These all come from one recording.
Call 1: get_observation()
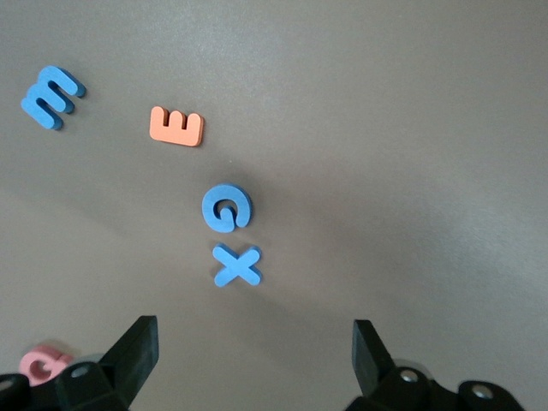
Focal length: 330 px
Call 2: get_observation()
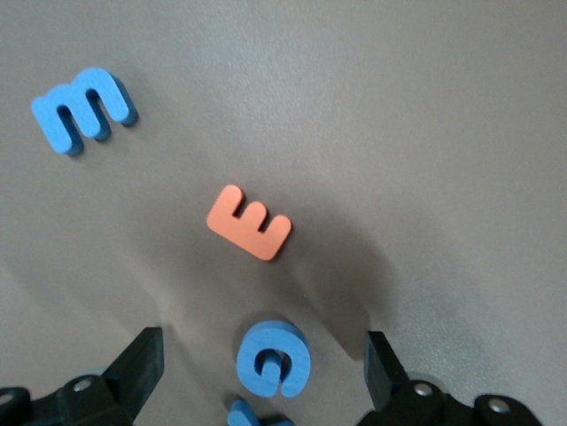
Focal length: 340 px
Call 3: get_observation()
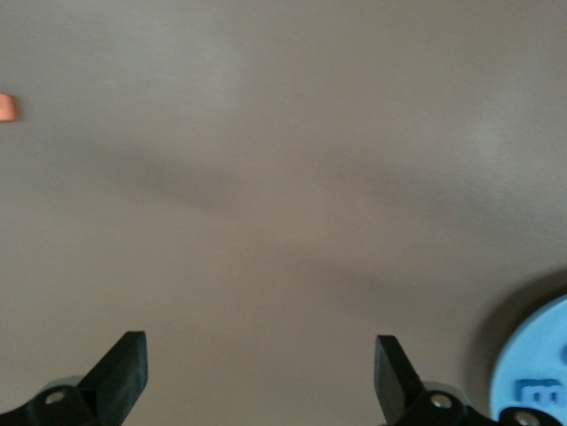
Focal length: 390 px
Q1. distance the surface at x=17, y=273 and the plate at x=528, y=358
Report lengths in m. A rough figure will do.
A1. 0.45

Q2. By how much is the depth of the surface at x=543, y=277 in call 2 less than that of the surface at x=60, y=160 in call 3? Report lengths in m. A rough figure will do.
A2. 0.17

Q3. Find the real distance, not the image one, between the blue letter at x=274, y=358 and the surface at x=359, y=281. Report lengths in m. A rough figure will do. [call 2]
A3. 0.05

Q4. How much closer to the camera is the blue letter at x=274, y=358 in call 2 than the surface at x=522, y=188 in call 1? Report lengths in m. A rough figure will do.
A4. 0.06

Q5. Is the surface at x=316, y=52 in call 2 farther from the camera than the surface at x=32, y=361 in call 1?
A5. no

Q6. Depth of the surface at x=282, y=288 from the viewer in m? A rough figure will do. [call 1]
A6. 0.23

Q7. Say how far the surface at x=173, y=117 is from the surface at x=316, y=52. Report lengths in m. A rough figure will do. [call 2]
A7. 0.06

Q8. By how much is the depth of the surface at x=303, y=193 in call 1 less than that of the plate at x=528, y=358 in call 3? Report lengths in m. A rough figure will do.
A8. 0.11

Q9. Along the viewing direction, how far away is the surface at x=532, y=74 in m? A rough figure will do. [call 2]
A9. 0.14

